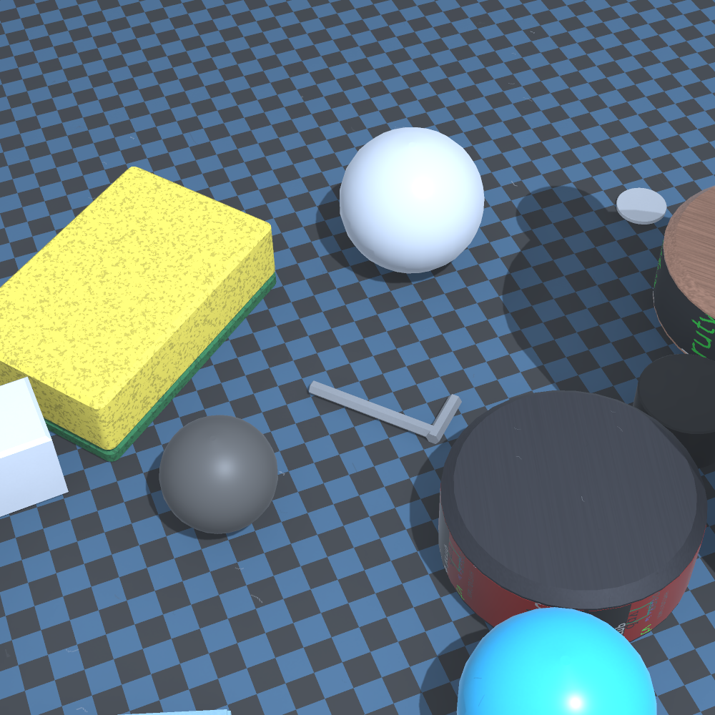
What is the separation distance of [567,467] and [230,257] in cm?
15.2

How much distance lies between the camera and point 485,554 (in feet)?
1.349

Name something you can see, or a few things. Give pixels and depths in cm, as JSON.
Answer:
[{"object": "coin", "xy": [641, 206], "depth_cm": 55.8}, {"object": "hex key", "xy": [390, 415], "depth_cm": 48.5}]

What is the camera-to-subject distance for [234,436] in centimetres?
43.8

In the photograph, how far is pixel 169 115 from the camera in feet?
1.988

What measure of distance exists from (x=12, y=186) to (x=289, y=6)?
0.567 feet

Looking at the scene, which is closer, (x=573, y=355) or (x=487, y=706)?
(x=487, y=706)

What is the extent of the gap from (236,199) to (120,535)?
17.2cm

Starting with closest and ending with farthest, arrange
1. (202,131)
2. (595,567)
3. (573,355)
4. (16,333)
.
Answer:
(595,567) → (16,333) → (573,355) → (202,131)

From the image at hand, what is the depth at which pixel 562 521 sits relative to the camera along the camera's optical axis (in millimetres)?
418

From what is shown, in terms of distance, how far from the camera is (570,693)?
358 millimetres

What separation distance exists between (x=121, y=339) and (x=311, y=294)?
0.293 ft

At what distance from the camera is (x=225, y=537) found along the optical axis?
458mm

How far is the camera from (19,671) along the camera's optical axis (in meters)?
0.426

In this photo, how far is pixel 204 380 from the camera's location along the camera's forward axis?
50.4 cm

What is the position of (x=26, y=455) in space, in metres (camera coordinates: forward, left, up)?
(0.447, 0.111, -0.033)

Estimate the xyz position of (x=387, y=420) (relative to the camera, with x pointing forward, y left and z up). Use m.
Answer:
(0.486, -0.011, -0.023)

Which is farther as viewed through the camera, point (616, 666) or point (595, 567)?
point (595, 567)
